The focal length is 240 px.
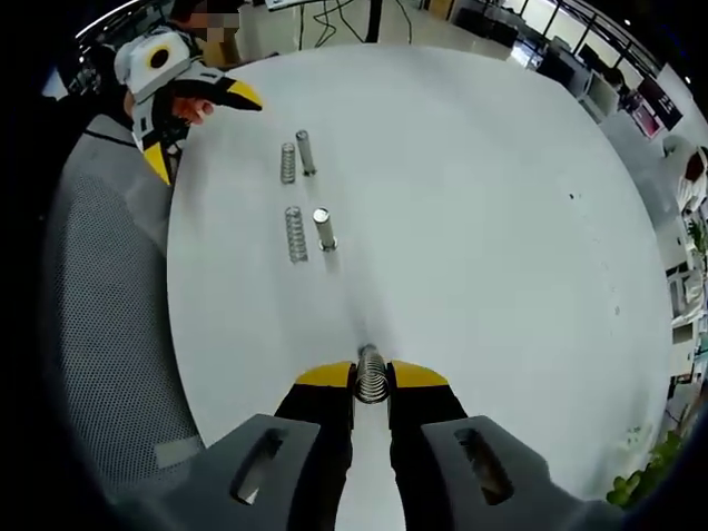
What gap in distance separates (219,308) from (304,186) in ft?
0.500

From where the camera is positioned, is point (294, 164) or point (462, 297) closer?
point (462, 297)

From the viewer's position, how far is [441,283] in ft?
0.683

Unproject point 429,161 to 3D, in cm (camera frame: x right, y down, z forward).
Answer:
(8.8, -12.3, 25.1)

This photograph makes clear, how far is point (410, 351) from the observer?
7.49 inches

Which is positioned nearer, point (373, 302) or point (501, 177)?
point (373, 302)

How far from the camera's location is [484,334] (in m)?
0.193

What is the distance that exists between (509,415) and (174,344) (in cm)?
35.7

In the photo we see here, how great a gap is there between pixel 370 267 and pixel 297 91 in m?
0.311

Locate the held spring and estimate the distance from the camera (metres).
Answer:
(373, 380), 0.104 metres

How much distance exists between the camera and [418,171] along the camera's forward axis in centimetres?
24.5

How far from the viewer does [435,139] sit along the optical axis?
10.37 inches

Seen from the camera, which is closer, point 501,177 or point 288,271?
point 288,271

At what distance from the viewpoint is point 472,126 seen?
0.278 m

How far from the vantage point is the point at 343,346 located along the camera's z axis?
191 mm

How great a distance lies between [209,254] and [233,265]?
35 mm

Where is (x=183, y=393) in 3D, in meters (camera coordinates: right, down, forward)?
(-0.190, 0.141, 0.179)

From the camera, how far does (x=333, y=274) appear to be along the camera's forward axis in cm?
21.0
